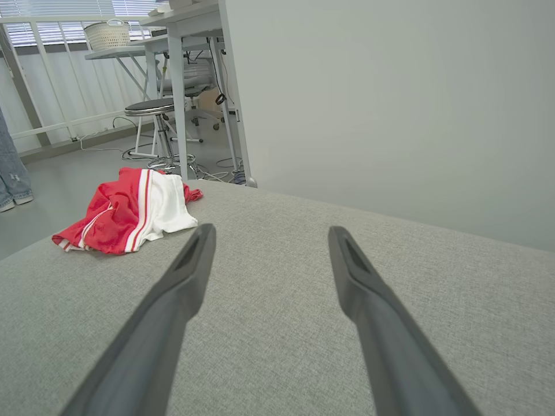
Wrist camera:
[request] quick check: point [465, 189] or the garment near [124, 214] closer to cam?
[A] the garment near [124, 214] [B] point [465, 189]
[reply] A
